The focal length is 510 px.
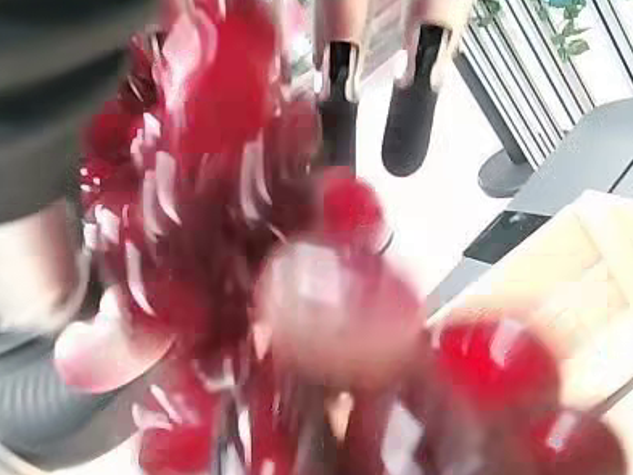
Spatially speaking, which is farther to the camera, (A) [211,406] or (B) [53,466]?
(B) [53,466]

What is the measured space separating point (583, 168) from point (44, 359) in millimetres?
786

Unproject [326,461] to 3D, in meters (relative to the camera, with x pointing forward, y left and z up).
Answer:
(0.070, -0.001, -0.029)

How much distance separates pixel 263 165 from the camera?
0.116m

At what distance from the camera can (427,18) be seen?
140mm

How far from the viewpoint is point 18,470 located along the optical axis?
0.594ft

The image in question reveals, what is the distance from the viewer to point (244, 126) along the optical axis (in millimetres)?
117

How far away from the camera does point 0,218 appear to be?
90mm

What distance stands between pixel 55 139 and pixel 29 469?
161 millimetres

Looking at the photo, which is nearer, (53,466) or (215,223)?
(215,223)

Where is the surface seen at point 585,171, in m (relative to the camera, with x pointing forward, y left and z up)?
(0.762, -0.382, 0.096)

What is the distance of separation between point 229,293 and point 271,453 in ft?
0.167

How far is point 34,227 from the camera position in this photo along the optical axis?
10.0cm

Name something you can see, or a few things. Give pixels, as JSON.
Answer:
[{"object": "grapes", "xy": [330, 308]}]

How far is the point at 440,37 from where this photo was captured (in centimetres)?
14.7

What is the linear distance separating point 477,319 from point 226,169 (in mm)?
61

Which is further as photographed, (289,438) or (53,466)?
(53,466)

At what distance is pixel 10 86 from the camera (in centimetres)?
5.8
